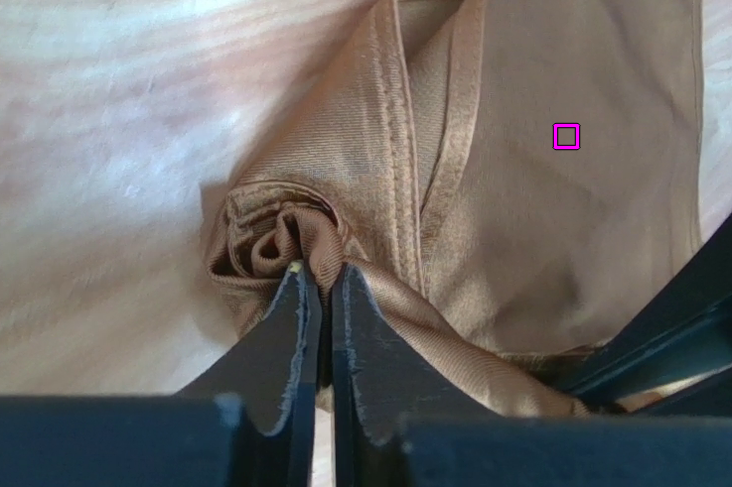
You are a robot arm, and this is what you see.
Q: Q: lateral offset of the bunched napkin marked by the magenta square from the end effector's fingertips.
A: 8.3 centimetres to the right or so.
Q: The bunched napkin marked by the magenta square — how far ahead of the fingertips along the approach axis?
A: Around 8.2 centimetres forward.
